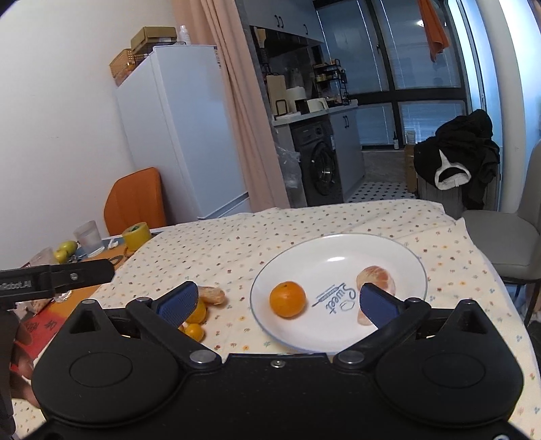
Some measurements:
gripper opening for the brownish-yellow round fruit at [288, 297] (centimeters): 4.2
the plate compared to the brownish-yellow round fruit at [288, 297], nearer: brownish-yellow round fruit
